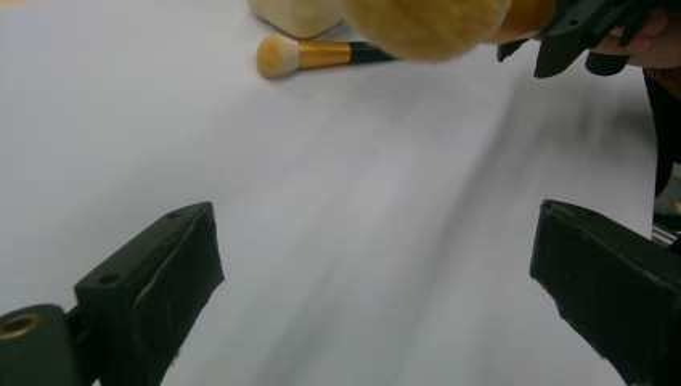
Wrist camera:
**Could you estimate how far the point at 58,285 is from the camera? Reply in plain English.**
Roughly 16.2 cm.

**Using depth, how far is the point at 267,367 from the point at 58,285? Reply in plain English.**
I get 10.6 cm.

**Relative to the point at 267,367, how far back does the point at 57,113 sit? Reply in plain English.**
Depth difference is 6.7 cm.

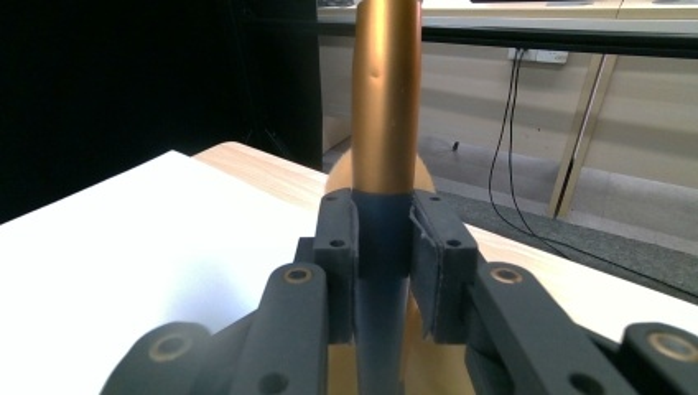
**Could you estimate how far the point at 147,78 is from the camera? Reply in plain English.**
Roughly 116.1 cm.

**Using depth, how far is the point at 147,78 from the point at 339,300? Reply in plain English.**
I get 133.6 cm.

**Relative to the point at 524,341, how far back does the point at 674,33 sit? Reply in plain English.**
Depth difference is 60.8 cm.

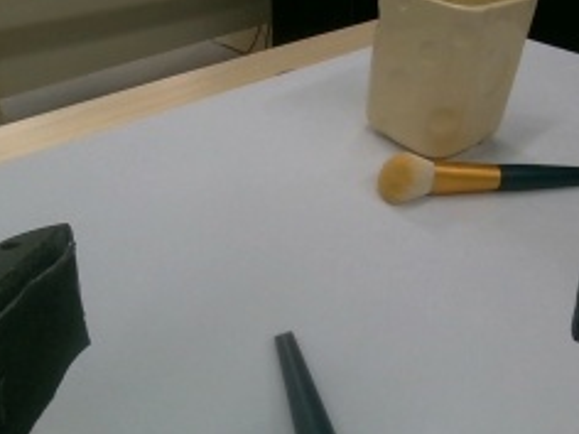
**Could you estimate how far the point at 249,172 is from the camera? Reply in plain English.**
Roughly 35.7 cm.

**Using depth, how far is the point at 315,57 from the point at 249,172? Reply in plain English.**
I get 27.8 cm.

